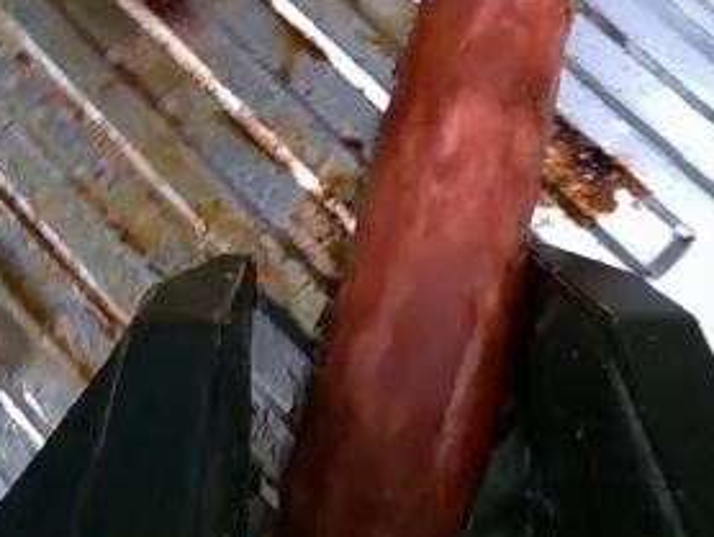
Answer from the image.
what is distance of the sausage @ (419, 276) to the camera
Round it.

9 cm

Which sits closer to the camera, point (299, 114) or point (365, 474), in this frame?

Point (365, 474)

Guess how far point (32, 3) is from the lens. Round it.

12 cm

distance from camera to point (258, 443)? Round it.

11 cm

Range to point (245, 70)? Round it.

12 cm

What's the camera's distance to point (337, 168)? Round it.

12 cm

